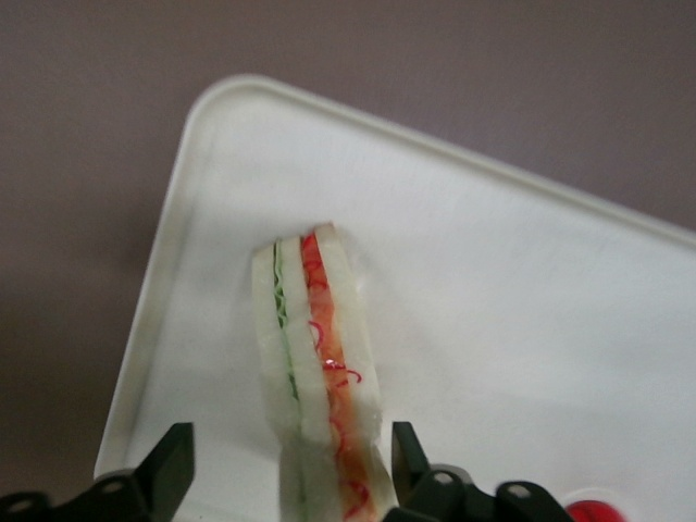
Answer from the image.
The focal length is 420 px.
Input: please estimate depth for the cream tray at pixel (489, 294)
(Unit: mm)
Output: 233mm
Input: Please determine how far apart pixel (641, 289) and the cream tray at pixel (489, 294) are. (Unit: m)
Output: 0.084m
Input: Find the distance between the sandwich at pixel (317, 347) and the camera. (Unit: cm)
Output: 17.1cm
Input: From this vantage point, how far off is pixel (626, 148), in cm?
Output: 22.2cm
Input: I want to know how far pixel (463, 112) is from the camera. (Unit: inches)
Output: 8.7in
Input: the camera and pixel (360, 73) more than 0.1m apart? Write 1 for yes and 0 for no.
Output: 1
